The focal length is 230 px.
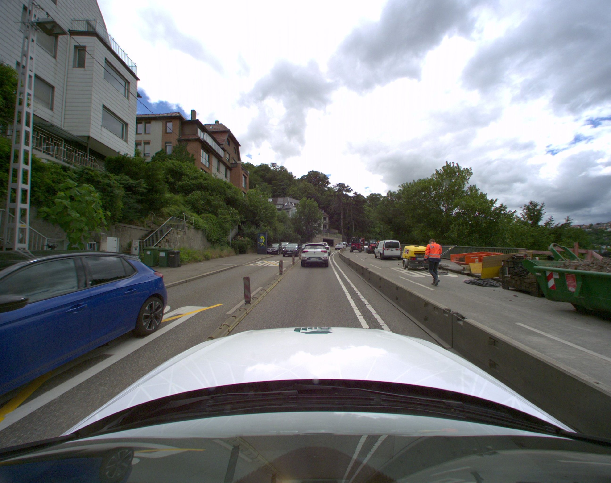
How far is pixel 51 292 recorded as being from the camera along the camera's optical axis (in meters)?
2.54

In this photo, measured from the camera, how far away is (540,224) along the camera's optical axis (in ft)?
70.5

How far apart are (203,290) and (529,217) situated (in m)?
29.3

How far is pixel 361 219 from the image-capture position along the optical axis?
260 feet

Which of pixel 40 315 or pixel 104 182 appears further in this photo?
pixel 104 182

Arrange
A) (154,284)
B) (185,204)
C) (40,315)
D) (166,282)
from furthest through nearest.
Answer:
(185,204)
(166,282)
(154,284)
(40,315)

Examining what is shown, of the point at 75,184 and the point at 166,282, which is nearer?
the point at 166,282

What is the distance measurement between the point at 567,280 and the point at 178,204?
970 inches

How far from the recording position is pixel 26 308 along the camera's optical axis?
2249 mm

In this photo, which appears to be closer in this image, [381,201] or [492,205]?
[492,205]

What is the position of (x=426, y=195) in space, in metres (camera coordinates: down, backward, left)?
(-4.36, -22.72, -11.63)

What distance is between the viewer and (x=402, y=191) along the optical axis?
25189mm

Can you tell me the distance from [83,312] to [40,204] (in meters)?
11.0

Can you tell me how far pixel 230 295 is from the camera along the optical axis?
22.2 feet

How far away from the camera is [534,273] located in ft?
18.3

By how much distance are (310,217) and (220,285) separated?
49416 millimetres

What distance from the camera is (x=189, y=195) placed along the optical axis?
82.8 feet

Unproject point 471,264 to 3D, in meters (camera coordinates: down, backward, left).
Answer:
(1.17, -11.07, -7.82)

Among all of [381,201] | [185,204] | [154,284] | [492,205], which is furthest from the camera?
[381,201]

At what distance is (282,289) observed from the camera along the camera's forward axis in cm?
761

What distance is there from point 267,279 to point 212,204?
17.6 meters

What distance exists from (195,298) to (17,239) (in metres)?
5.94

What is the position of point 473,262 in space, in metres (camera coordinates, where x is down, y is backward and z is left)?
(1.08, -11.10, -7.95)
